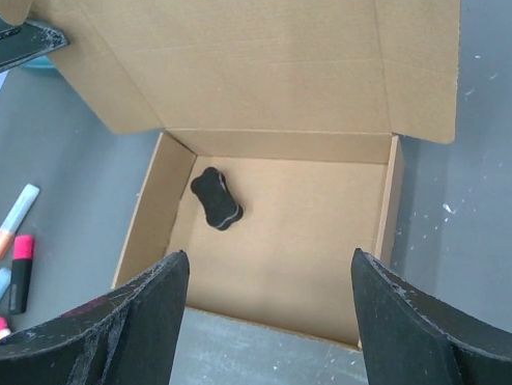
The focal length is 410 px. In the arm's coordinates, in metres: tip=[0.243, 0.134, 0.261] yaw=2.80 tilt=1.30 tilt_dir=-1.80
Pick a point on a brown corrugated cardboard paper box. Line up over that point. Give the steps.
Brown corrugated cardboard paper box: at (281, 66)
Where the gripper would land: (378, 328)
Error right in the image: about -0.036 m
Error up in the image: about 0.189 m
Image right, in the arm's axes = (cos(yaw), sin(yaw)) = (cos(2.80), sin(2.80)) = (-0.942, 0.335)
Image up, in the arm's axes = (-sin(yaw), cos(yaw)) = (-0.335, -0.942)
Move = error right * image right + error up * image up = -0.036 * (-0.942, 0.335) + 0.189 * (-0.335, -0.942) = (-0.029, -0.190) m
Goal = tip + move = (0.243, 0.134) + (-0.029, -0.190) = (0.214, -0.056) m
Length of the move = sqrt((-0.029)^2 + (-0.190)^2) = 0.192 m
Lined up to begin with (within 0.02 m)? 0.192 >= 0.02, so no
